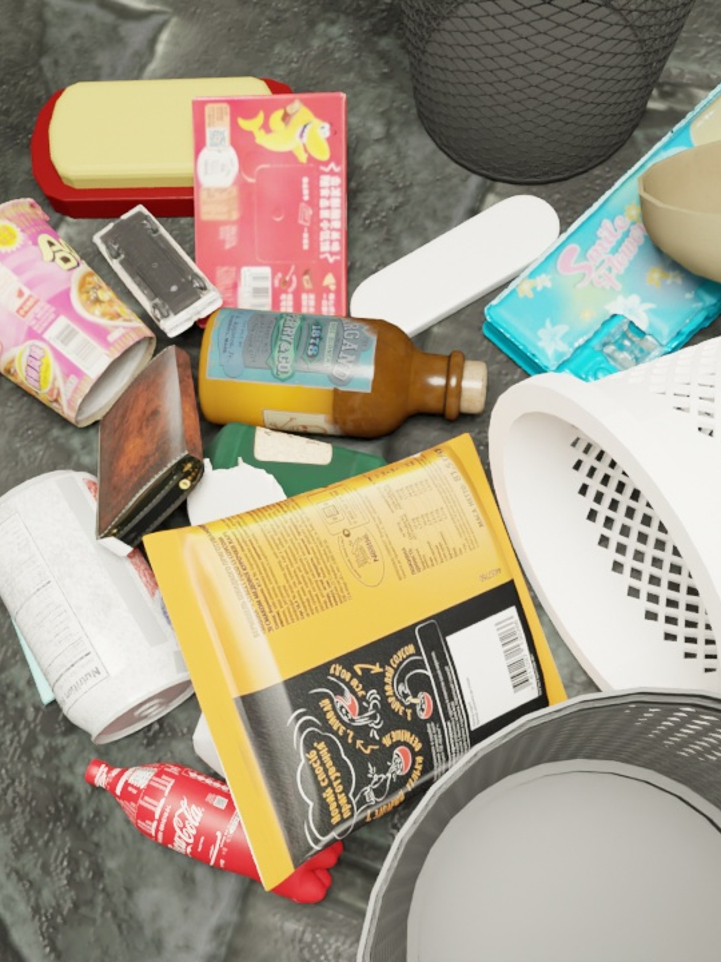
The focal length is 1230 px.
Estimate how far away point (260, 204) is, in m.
0.71
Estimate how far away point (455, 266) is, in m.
0.72
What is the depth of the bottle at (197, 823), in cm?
64.8
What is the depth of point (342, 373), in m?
0.66
